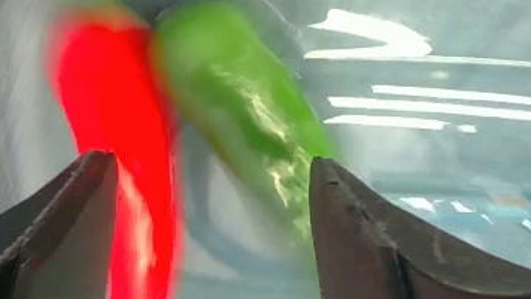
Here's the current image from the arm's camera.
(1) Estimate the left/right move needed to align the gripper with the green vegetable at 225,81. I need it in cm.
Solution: Right 0.4 cm
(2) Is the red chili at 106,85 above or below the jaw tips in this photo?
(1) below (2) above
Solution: 2
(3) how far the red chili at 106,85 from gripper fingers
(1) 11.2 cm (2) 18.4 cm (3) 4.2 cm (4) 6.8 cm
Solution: 3
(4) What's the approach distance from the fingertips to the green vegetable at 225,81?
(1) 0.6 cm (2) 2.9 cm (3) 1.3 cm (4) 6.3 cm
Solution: 2
